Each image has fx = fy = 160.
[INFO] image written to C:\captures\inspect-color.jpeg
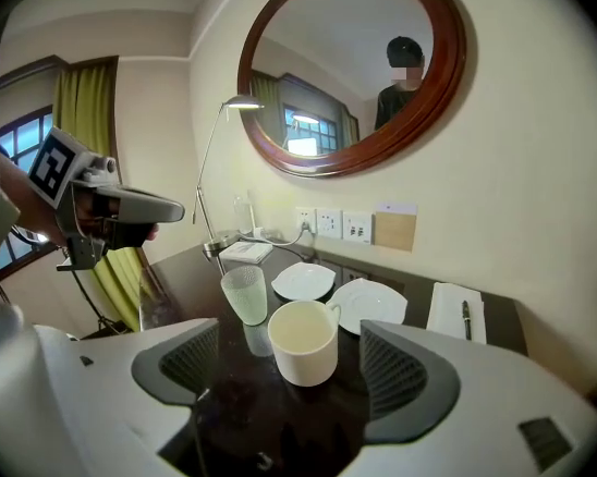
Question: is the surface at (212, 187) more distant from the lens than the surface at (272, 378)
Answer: Yes

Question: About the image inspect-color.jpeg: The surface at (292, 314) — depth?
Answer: Around 0.193 m

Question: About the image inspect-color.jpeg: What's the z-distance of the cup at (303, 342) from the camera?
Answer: Around 0.185 m

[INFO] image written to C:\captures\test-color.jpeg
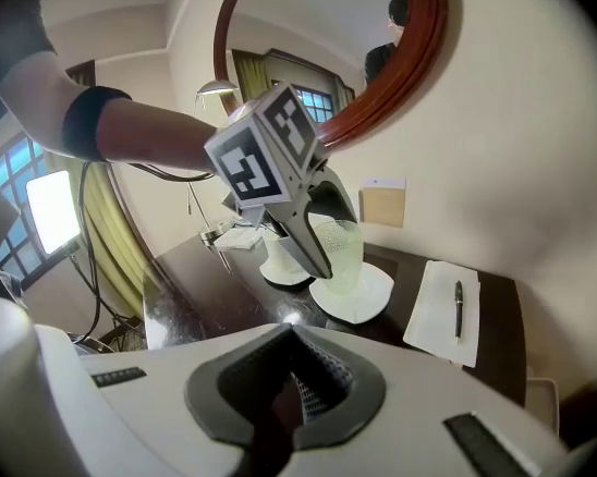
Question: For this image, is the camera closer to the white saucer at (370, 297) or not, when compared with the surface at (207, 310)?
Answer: Yes

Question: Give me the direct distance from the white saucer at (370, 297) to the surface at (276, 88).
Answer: Around 0.309 m

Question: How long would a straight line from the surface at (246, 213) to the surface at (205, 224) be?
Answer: Around 0.698 m

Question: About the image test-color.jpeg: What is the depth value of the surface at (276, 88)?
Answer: Around 0.095 m

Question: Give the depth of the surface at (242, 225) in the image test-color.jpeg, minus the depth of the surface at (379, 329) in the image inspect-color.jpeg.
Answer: 0.662 m

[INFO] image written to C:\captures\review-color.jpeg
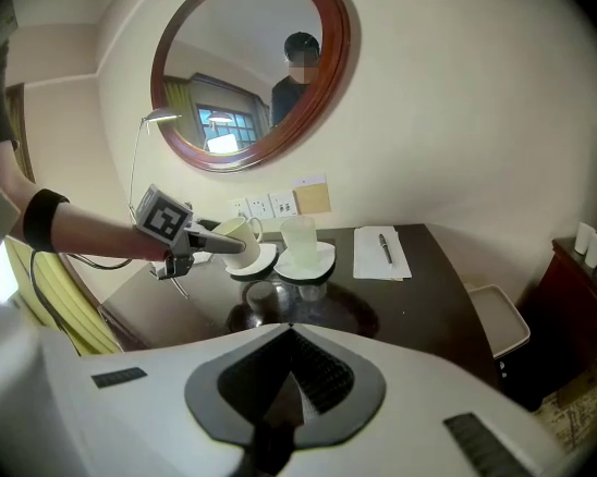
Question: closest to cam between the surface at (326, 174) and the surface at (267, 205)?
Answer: The surface at (326, 174)

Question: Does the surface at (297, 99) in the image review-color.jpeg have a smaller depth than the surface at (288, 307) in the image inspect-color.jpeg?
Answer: No

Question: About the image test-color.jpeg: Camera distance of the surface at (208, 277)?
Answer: Around 0.425 m

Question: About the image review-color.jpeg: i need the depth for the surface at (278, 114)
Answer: Around 0.394 m

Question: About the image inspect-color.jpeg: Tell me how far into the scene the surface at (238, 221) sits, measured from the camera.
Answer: Around 0.812 m

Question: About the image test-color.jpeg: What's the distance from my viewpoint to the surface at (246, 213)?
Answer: Around 0.165 m

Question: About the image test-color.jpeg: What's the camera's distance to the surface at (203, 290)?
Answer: Around 0.377 m

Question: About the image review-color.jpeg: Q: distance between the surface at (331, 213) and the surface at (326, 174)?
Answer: Around 0.125 m

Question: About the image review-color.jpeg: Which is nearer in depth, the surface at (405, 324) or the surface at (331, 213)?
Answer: The surface at (405, 324)

